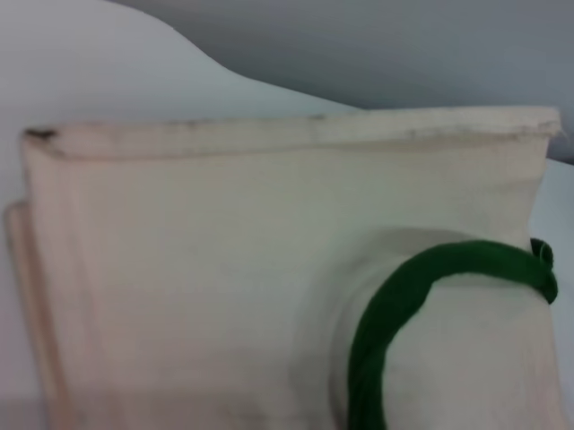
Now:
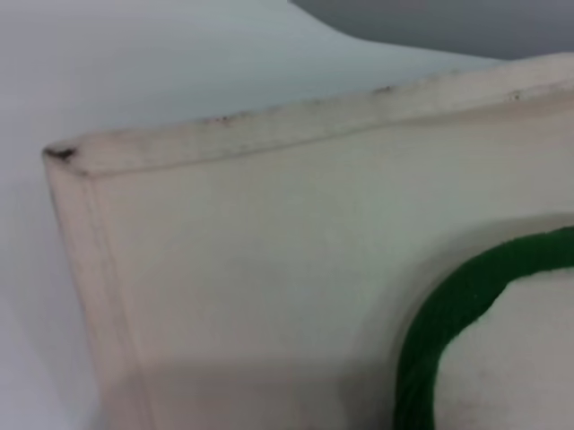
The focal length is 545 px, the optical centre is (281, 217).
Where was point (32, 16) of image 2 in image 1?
out of view
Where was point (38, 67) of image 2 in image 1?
out of view
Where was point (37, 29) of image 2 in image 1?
out of view
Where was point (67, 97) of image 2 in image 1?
out of view
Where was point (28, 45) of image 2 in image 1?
out of view
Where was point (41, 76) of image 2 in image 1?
out of view
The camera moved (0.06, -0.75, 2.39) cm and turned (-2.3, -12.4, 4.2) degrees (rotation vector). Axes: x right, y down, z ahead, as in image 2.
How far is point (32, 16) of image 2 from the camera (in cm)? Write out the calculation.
Same point in image 1: out of view, so can't triangulate
Depth by eye ~ 26.9 cm
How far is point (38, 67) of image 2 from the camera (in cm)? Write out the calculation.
Same point in image 1: out of view, so can't triangulate
Depth by eye ~ 26.7 cm
